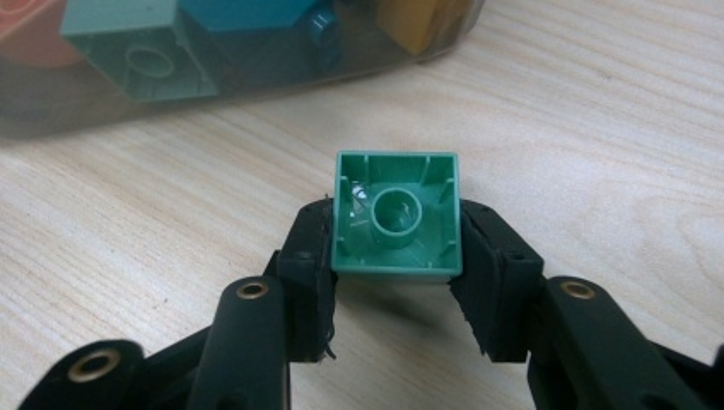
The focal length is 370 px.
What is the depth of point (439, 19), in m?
0.115
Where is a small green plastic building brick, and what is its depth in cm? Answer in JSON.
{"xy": [395, 238], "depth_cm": 8.3}
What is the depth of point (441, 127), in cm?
12.6
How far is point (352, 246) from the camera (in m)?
0.092
